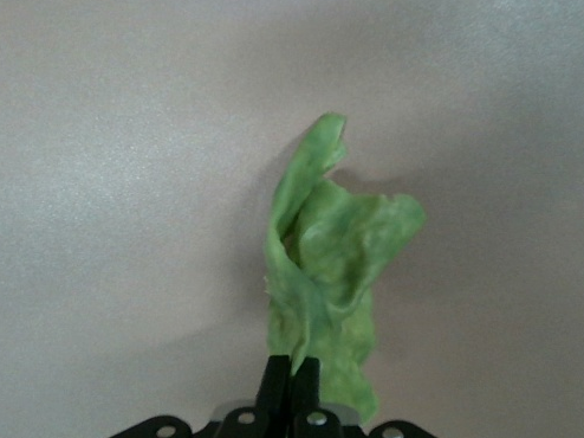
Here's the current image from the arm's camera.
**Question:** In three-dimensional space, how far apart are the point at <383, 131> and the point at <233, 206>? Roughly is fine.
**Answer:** 7 cm

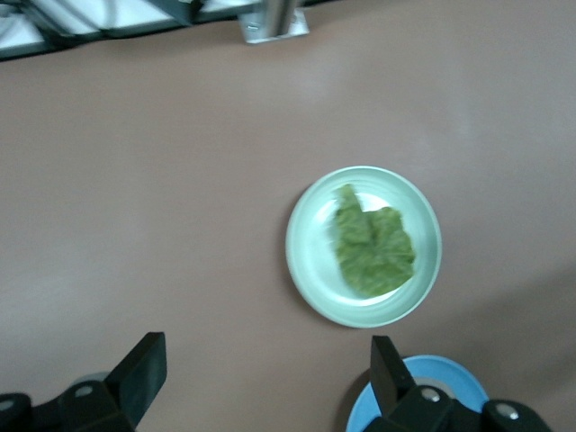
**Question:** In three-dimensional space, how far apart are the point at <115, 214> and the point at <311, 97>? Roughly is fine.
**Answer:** 30 cm

